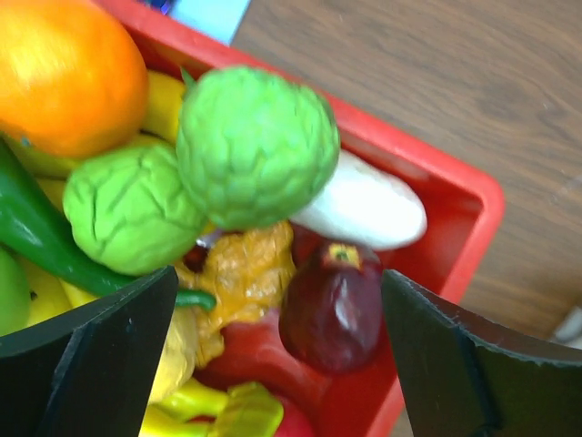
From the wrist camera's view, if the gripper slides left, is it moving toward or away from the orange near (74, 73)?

toward

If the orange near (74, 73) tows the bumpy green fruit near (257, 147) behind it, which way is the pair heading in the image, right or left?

left

